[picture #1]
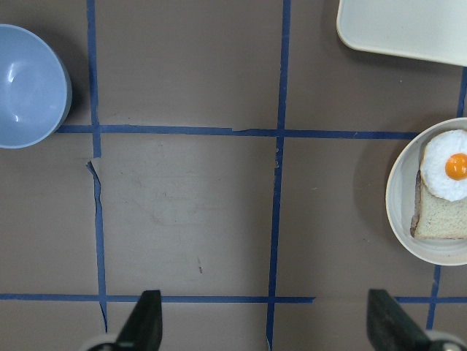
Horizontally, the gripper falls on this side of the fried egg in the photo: left
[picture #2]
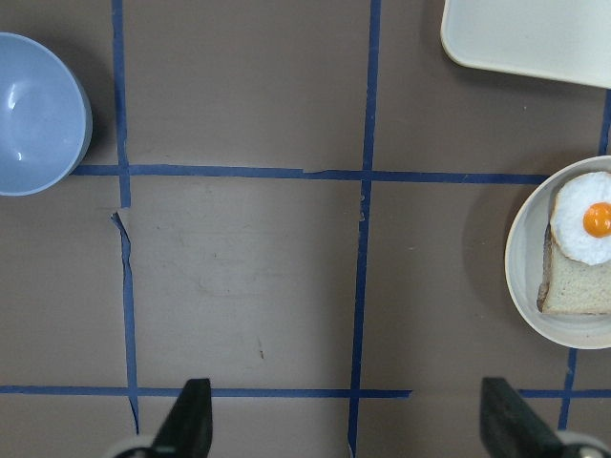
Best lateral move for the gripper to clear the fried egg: left.
